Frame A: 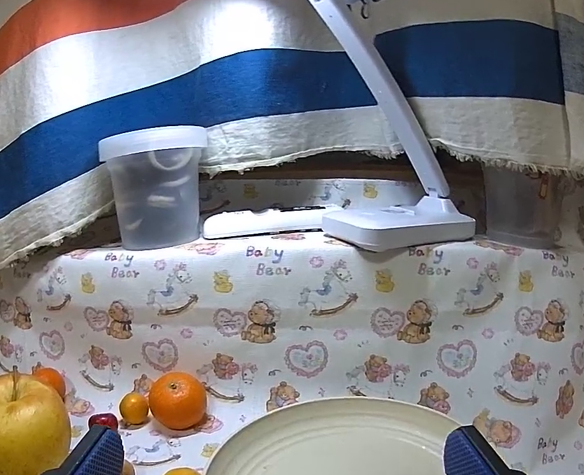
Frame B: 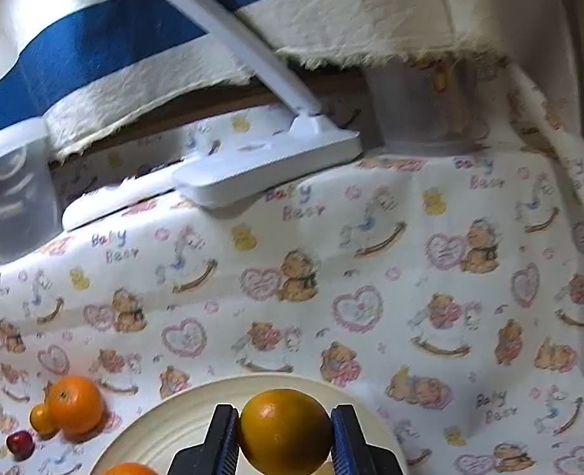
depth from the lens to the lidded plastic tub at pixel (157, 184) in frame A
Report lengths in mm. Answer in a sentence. The distance from the camera to the lidded plastic tub at pixel (157, 184) in frame A comes out to 327 millimeters.
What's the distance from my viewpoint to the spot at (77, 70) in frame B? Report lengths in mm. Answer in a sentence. The distance from the camera to the spot at (77, 70) in frame B comes out to 252 millimeters.
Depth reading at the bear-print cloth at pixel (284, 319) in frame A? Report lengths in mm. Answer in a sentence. The distance between the lens and the bear-print cloth at pixel (284, 319) in frame A is 318 millimeters.
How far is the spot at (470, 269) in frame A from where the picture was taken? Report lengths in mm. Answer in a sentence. The range from the camera to the spot at (470, 269) in frame A is 304 millimeters.
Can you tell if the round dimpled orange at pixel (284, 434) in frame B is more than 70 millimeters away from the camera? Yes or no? Yes.
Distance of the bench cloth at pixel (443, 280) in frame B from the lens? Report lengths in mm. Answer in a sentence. The picture puts the bench cloth at pixel (443, 280) in frame B at a depth of 255 millimeters.
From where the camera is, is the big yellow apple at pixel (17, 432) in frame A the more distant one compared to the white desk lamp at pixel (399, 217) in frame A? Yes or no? No.
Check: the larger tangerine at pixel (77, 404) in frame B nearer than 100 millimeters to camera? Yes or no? No.
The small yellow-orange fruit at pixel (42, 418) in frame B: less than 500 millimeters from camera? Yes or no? Yes.
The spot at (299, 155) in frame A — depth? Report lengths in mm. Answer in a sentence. Looking through the camera, the spot at (299, 155) in frame A is about 376 millimeters away.
